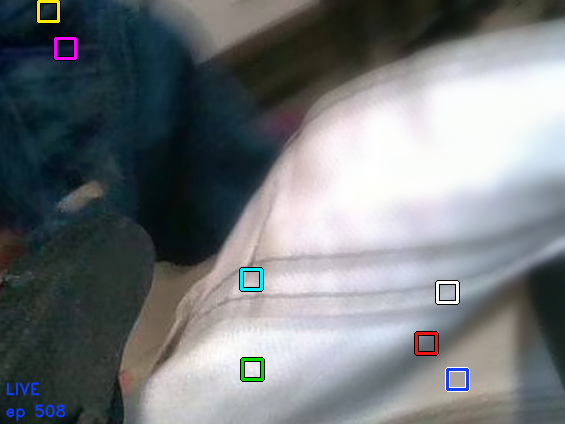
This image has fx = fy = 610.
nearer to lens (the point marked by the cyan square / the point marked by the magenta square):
The point marked by the cyan square.
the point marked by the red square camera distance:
10.1 centimeters.
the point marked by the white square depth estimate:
9.6 centimeters.
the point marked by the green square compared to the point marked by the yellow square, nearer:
The point marked by the green square.
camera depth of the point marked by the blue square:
10.9 centimeters.
